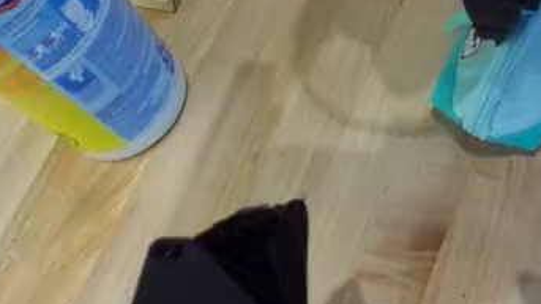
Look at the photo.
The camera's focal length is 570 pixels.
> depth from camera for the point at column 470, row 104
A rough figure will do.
322 mm
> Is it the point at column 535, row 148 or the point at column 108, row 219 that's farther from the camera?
the point at column 108, row 219
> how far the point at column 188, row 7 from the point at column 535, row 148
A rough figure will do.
305 mm
